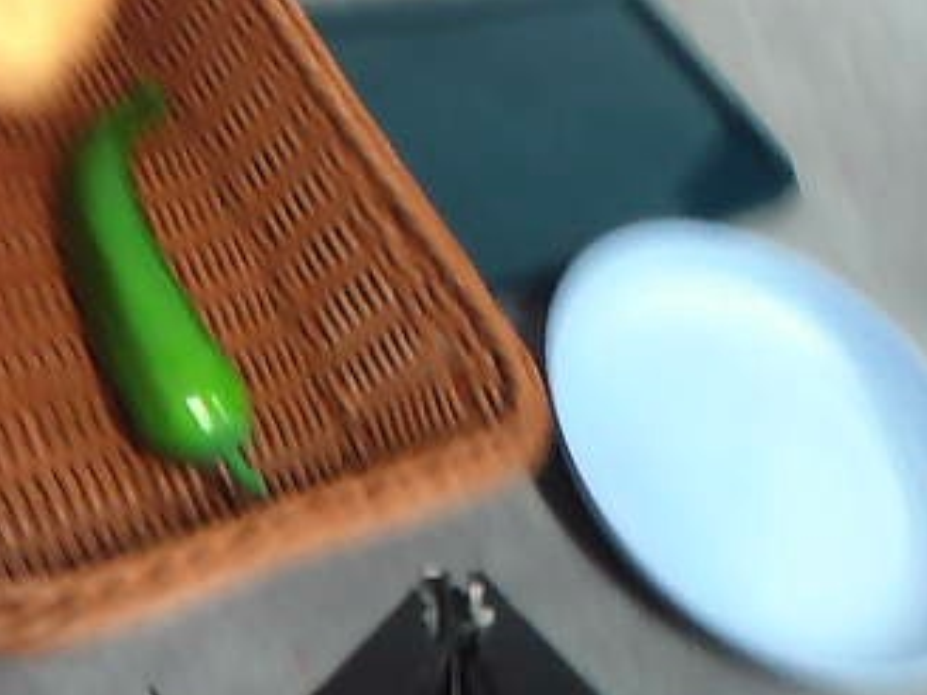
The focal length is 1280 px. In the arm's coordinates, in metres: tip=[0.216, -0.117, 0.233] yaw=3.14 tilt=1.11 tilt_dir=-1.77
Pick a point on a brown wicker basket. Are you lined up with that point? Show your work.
Brown wicker basket: at (382, 283)
Going straight down, the gripper lands: below the image
Offset right in the image ≈ 0.043 m
Offset up in the image ≈ 0.220 m
Image right, in the arm's axes = (cos(yaw), sin(yaw)) = (cos(3.14), sin(3.14)) = (-1.000, 0.002)
Image up, in the arm's axes = (-sin(yaw), cos(yaw)) = (-0.002, -1.000)
Move = offset right × image right + offset up × image up = 0.043 × (-1.000, 0.002) + 0.220 × (-0.002, -1.000) = (-0.043, -0.220) m
Goal = tip + move = (0.216, -0.117) + (-0.043, -0.220) = (0.173, -0.337) m
Length of the move = √((-0.043)² + (-0.220)²) = 0.224 m
Lined up (within 0.02 m)? 0.224 ≥ 0.02, so no
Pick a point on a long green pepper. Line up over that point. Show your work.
Long green pepper: at (148, 303)
Going straight down, the gripper lands: below the image
Offset right in the image ≈ -0.027 m
Offset up in the image ≈ 0.188 m
Image right, in the arm's axes = (cos(yaw), sin(yaw)) = (cos(3.14), sin(3.14)) = (-1.000, 0.002)
Image up, in the arm's axes = (-sin(yaw), cos(yaw)) = (-0.002, -1.000)
Move = offset right × image right + offset up × image up = -0.027 × (-1.000, 0.002) + 0.188 × (-0.002, -1.000) = (0.027, -0.188) m
Goal = tip + move = (0.216, -0.117) + (0.027, -0.188) = (0.243, -0.305) m
Length of the move = √(0.027² + (-0.188)²) = 0.190 m
Lined up before the move (within 0.02 m)? 0.190 ≥ 0.02, so no
